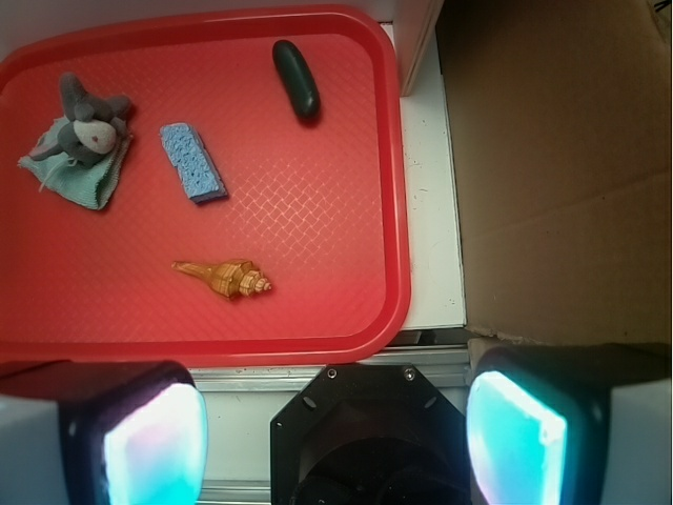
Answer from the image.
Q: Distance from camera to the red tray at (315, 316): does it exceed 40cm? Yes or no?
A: No
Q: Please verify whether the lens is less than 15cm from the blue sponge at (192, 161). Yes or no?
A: No
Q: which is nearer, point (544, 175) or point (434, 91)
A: Point (544, 175)
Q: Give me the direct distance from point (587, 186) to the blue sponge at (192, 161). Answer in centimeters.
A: 25.4cm
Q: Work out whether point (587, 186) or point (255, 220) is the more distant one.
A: Point (255, 220)
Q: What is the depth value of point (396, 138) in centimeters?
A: 27.7cm
